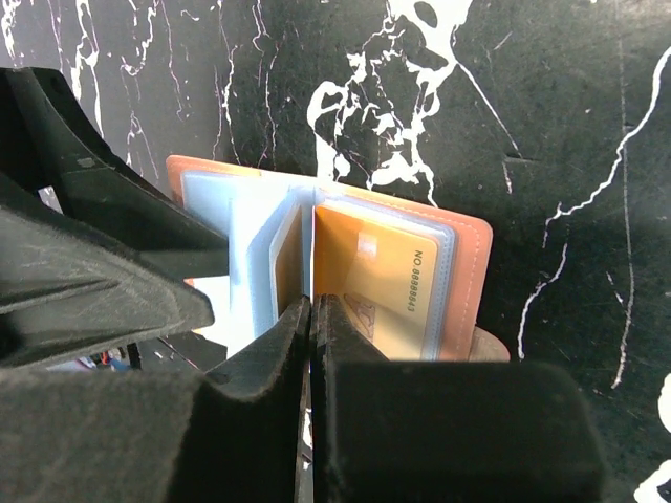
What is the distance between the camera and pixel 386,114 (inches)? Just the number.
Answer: 5.6
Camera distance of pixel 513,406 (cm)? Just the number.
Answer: 3.5
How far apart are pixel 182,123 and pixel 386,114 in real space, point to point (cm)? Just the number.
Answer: 12.5
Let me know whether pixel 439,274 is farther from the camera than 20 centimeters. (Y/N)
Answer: N
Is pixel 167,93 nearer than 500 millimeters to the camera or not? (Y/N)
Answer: Y
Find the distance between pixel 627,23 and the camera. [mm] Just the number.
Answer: 96
